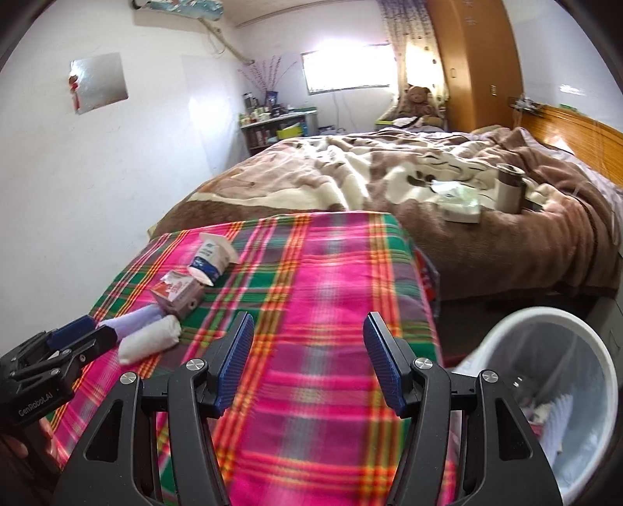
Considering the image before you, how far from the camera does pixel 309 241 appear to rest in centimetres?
37.2

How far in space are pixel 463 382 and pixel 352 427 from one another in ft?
0.409

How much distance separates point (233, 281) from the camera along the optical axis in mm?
332

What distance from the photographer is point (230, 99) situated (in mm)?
1901

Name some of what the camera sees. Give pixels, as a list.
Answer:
- bin (553, 331)

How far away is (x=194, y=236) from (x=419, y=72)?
2.536 meters

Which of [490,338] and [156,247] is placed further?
[156,247]

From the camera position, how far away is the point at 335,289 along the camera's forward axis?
0.914ft

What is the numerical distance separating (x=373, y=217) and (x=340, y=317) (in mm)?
220

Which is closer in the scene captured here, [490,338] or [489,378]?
[489,378]

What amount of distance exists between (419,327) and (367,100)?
2584 millimetres

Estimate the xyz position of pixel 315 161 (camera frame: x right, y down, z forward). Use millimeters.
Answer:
(46, -429, 1000)

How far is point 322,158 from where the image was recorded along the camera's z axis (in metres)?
0.978

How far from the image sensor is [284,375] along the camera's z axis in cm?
20.3

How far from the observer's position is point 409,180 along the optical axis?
2.136 feet

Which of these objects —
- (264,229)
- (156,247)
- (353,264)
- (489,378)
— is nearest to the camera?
(489,378)

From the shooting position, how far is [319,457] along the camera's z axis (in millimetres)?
135

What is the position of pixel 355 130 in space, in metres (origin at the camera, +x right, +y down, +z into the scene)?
(0.536, -1.373, 2.279)
